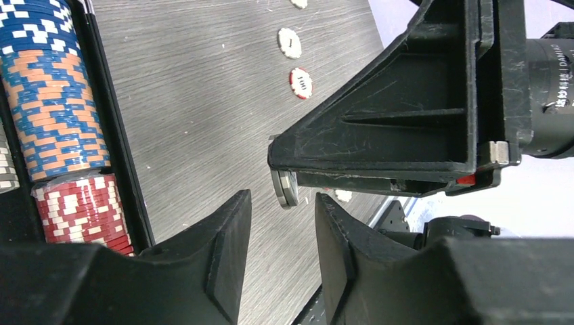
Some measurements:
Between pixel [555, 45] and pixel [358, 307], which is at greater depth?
pixel [555, 45]

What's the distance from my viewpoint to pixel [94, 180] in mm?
163 millimetres

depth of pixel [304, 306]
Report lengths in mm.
328 millimetres

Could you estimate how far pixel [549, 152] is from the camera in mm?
138 millimetres

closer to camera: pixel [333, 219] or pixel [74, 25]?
pixel [333, 219]

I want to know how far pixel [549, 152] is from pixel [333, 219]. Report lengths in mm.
117 millimetres

